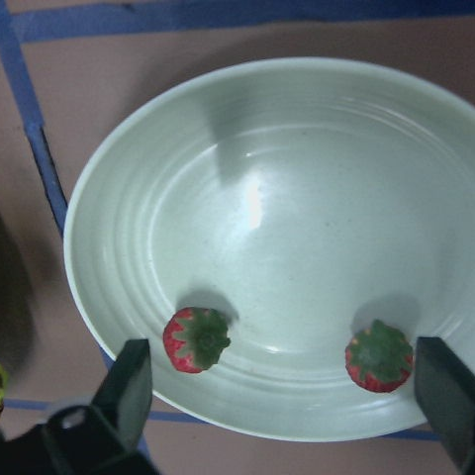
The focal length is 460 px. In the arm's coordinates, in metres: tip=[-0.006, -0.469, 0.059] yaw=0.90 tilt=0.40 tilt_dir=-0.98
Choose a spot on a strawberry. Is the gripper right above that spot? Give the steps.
Strawberry: pixel (194, 335)
Spot straight below the gripper: (292, 256)
Offset right in the picture ≈ -0.043 m
Offset up in the picture ≈ -0.034 m
Picture right, in the arm's axes = (cos(yaw), sin(yaw)) = (cos(0.90), sin(0.90)) = (0.622, 0.783)
Picture up, in the arm's axes = (-sin(yaw), cos(yaw)) = (-0.783, 0.622)
Move = offset right · picture right + offset up · picture up = -0.043 · (0.622, 0.783) + (-0.034) · (-0.783, 0.622) = (0.000, -0.055) m
Target = tip + move = (-0.006, -0.469) + (0.000, -0.055) = (-0.006, -0.524) m
Length of the move = √(0.000² + (-0.055)²) = 0.055 m
Lined up (within 0.02 m)? 0.055 ≥ 0.02, so no
